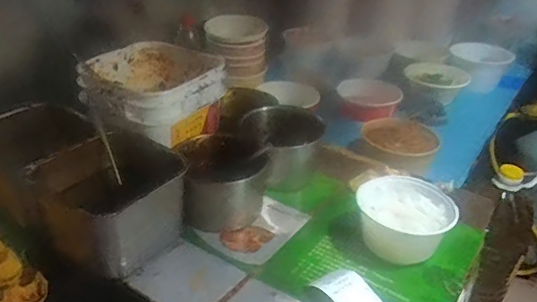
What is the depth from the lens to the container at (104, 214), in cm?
72.6
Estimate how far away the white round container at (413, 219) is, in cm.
74.1
